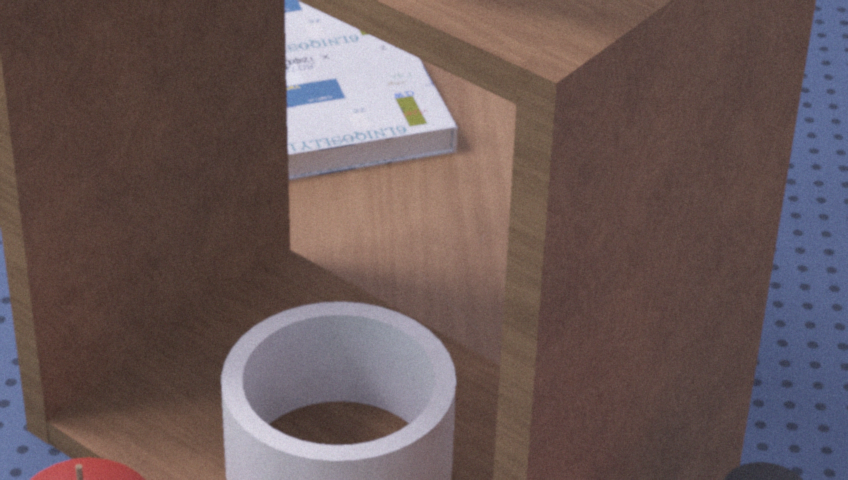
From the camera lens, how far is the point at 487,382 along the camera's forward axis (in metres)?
0.896

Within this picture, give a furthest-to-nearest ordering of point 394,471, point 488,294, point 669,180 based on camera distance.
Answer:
point 488,294
point 394,471
point 669,180

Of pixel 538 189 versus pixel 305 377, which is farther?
pixel 305 377

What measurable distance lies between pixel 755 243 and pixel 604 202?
0.429 feet

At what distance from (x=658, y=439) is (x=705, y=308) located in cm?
5.3

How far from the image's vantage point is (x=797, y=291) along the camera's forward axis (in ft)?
3.183

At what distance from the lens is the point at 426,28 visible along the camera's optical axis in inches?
23.81

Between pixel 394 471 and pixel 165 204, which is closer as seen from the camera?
pixel 394 471

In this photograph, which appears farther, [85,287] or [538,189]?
[85,287]

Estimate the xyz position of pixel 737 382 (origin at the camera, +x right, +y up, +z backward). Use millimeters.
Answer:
(119, -54, -796)

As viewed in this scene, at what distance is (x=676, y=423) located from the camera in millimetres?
763

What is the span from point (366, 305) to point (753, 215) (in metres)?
0.189

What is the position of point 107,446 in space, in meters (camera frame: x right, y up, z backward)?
(-0.130, -0.085, -0.861)

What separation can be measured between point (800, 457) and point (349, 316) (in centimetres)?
20.1

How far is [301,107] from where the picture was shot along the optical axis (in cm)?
104.7

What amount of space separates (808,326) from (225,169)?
0.274m

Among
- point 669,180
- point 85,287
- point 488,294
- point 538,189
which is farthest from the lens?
point 488,294

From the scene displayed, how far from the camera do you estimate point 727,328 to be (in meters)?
0.764

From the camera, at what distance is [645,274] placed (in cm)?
68.4

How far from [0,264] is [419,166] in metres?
0.210

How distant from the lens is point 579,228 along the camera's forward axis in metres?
0.631

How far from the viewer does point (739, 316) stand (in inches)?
30.24

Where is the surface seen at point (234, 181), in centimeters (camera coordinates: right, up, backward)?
(-8.2, 2.5, -90.7)
